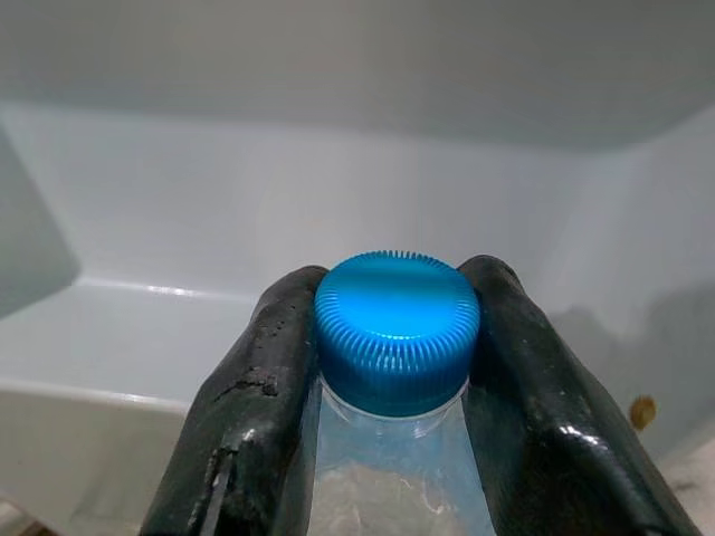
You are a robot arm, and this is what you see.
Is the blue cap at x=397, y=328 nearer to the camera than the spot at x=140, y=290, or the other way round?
The blue cap at x=397, y=328.

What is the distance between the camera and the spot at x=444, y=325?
7.3cm.

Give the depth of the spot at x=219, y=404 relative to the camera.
6.0cm.

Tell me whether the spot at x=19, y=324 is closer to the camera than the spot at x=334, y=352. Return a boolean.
False

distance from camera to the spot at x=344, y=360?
7.3cm.

